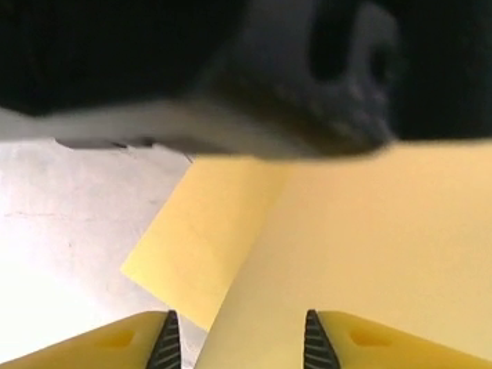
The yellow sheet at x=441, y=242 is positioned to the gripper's right.
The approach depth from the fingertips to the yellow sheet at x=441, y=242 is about 5.1 centimeters.
